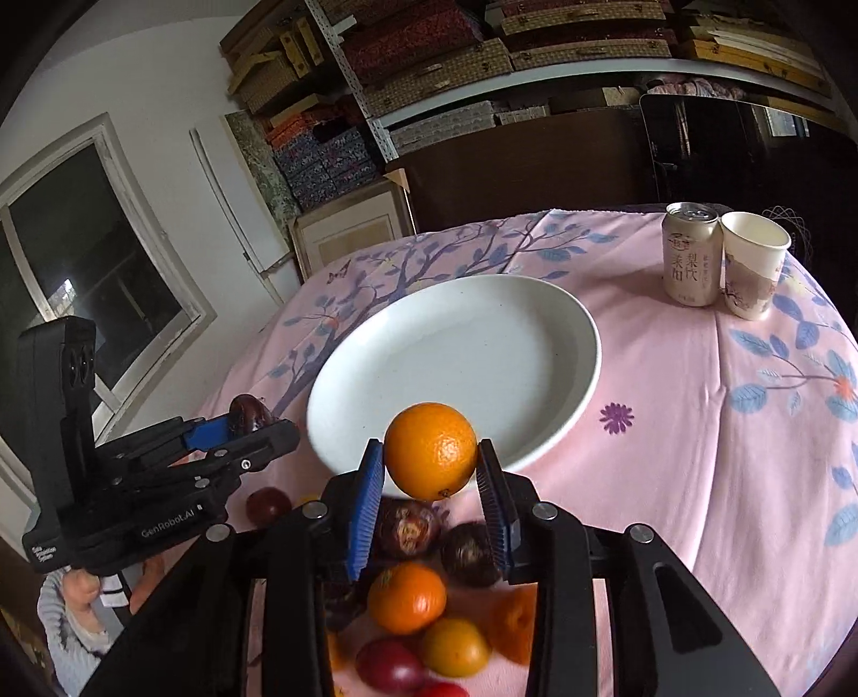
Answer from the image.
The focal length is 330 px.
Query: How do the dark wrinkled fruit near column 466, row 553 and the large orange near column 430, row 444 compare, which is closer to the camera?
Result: The large orange
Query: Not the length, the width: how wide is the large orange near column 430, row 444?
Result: 33 mm
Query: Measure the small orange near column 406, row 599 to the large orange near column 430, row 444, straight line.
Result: 96 mm
